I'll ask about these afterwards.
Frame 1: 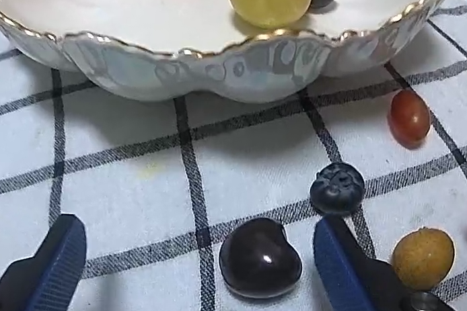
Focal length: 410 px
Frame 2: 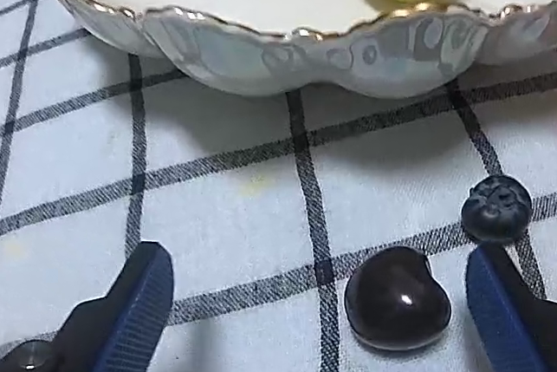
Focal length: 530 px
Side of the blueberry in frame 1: right.
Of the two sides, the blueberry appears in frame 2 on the right.
